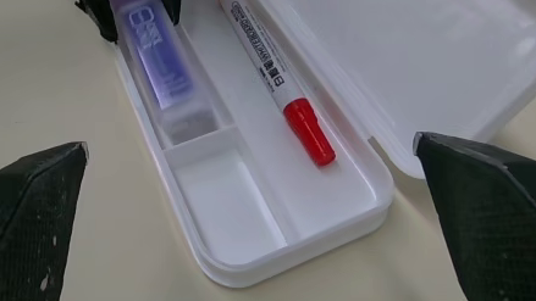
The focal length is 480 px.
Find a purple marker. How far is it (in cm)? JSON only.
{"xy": [181, 109], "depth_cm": 22.3}
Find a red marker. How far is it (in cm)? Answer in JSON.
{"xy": [289, 99], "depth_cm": 22.7}
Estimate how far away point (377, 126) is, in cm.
21.7
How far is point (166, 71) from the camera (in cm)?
23.1
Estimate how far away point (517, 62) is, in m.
0.168
